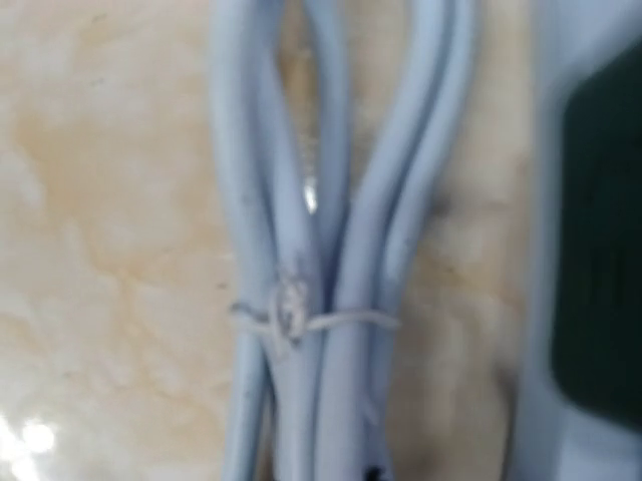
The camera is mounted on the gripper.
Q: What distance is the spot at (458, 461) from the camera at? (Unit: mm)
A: The camera is 104 millimetres from the spot at (458, 461).
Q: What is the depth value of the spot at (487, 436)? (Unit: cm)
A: It's 10.5 centimetres away.
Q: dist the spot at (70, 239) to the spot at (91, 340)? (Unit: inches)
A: I'd say 0.9 inches.
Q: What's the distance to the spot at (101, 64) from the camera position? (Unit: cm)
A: The spot at (101, 64) sits about 11.3 centimetres away.
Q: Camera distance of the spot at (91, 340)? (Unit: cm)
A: It's about 10.8 centimetres away.
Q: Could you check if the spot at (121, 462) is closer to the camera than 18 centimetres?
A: Yes
